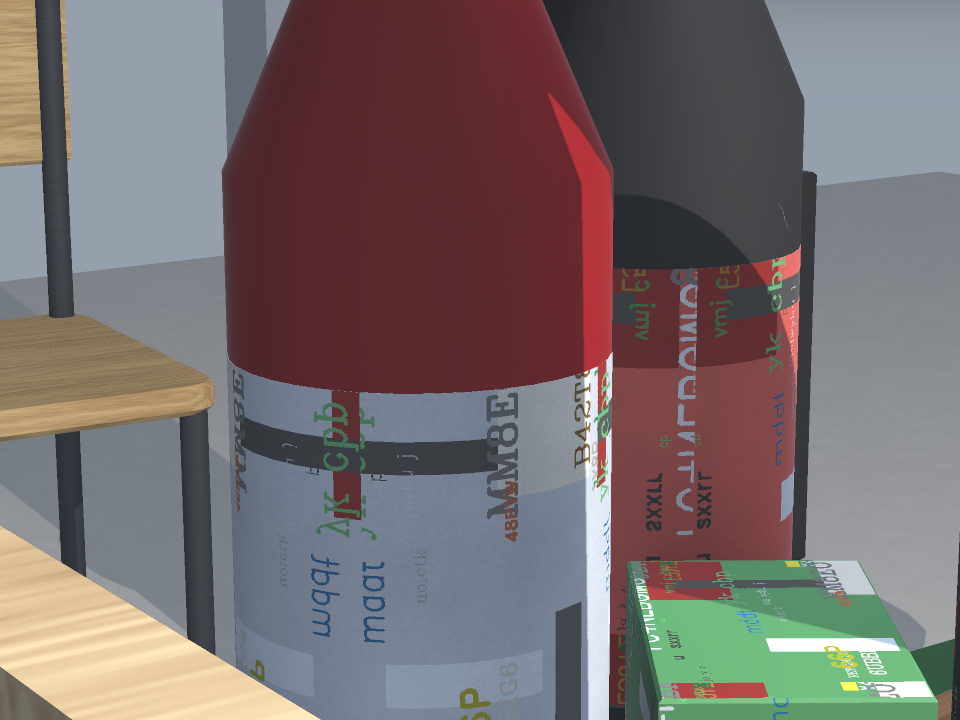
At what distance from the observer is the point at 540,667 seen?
414 mm

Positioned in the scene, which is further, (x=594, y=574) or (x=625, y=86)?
(x=625, y=86)

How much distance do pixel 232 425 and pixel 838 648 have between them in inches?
5.47

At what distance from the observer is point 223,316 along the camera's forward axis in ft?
15.529

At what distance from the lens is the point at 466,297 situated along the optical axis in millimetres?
391

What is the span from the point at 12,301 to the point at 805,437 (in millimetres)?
2425

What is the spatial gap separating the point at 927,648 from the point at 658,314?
228 millimetres

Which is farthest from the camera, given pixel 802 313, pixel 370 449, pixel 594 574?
pixel 802 313

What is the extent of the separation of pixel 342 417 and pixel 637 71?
5.77 inches

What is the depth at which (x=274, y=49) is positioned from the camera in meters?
0.410

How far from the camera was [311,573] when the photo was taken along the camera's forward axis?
0.407 meters

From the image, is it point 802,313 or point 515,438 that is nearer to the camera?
point 515,438

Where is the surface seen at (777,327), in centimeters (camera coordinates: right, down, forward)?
(7.2, -0.8, 52.8)

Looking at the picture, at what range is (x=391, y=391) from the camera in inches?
15.51

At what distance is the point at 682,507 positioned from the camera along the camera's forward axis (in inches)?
20.63

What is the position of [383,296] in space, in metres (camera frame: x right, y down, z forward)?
(-0.017, -0.011, 0.390)

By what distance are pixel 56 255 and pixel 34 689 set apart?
2.262 m

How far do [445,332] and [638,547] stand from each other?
0.150 metres

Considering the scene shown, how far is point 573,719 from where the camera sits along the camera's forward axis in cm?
42.3

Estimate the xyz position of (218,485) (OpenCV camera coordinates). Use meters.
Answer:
(-0.414, 0.199, 3.443)

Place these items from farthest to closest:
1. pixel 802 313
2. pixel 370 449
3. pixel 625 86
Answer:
pixel 802 313
pixel 625 86
pixel 370 449

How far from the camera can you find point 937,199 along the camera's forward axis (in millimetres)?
6338

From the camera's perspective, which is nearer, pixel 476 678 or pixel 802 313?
pixel 476 678
